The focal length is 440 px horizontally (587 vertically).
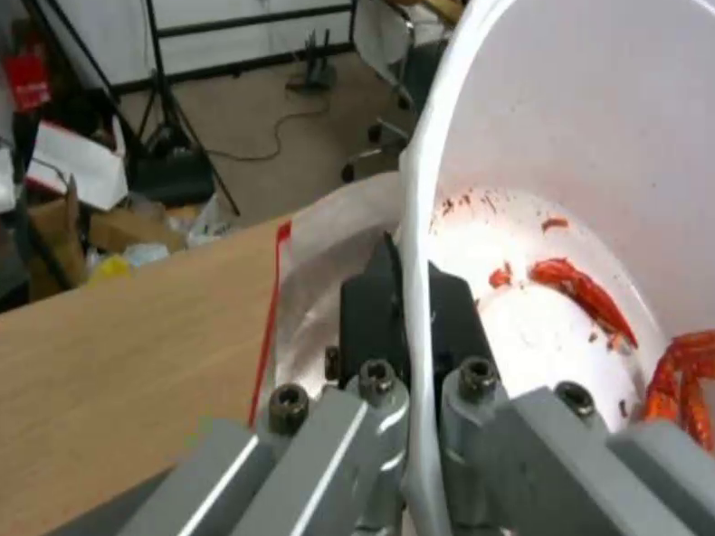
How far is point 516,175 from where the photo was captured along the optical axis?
0.237 m

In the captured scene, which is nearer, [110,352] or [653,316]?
[653,316]

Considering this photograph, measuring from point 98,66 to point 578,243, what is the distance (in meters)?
2.752

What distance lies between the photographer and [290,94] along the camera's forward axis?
2.792 meters

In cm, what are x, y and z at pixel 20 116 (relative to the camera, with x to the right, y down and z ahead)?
(-138.7, -46.9, 179.1)

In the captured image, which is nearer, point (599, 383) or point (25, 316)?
point (599, 383)

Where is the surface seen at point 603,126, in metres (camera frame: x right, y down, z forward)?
(0.126, -0.054, 0.225)

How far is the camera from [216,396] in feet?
1.641

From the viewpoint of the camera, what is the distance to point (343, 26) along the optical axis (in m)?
3.029

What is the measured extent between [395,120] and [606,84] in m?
2.444

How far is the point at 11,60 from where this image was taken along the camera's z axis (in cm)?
196.5

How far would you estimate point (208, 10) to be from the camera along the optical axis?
103.44 inches

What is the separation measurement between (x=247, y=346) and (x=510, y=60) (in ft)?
1.415

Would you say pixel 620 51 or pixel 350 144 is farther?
pixel 350 144

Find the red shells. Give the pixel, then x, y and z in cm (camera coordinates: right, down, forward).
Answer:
(693, 375), at (17.0, 4.1, 22.0)

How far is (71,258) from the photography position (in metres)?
1.394

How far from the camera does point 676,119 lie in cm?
21.3

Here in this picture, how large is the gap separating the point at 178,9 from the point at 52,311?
239.3 centimetres
